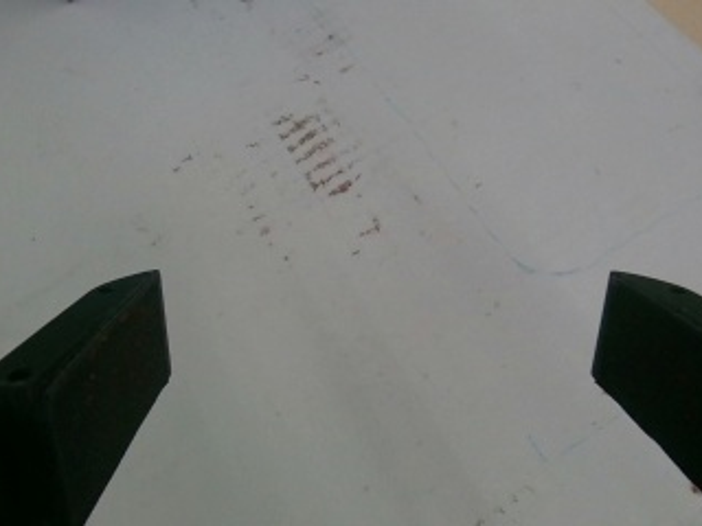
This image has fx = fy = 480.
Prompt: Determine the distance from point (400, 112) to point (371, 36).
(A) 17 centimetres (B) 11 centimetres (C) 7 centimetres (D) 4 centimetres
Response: (C) 7 centimetres

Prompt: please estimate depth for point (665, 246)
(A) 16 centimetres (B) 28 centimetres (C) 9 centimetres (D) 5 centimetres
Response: (B) 28 centimetres

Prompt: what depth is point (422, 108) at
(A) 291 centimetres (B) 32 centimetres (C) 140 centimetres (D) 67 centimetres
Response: (B) 32 centimetres

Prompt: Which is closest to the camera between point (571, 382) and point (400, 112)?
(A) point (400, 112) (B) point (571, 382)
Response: (B) point (571, 382)

